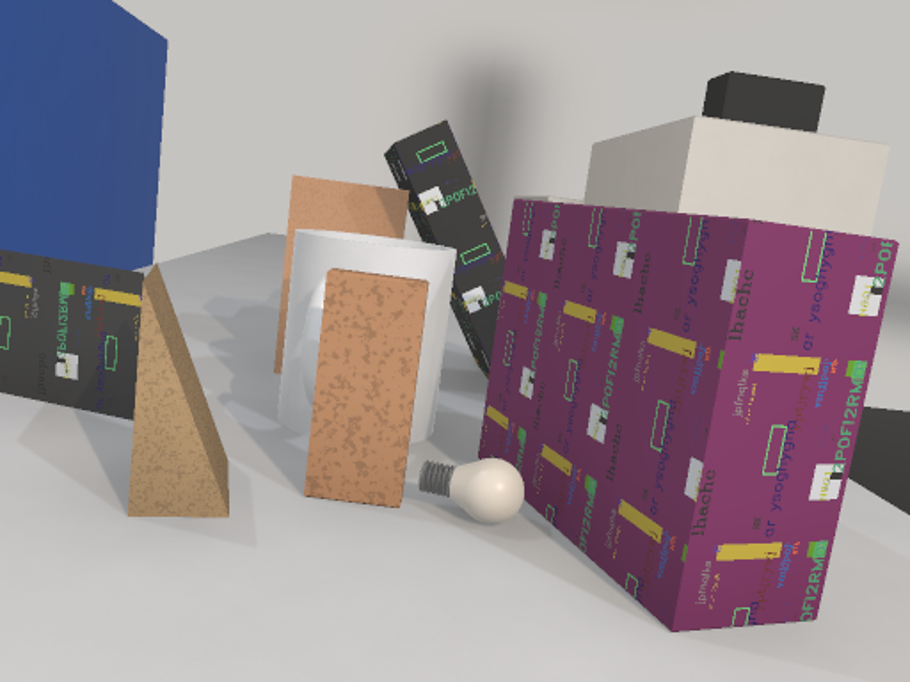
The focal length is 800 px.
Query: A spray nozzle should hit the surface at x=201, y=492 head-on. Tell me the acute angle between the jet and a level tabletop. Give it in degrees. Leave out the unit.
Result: 0
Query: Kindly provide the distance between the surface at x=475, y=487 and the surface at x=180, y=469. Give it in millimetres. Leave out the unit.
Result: 99
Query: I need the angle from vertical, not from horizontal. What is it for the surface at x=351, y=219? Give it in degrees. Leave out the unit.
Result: 0
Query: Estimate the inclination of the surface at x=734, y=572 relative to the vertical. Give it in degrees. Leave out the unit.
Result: 0
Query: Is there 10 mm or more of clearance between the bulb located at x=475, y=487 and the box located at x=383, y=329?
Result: No.
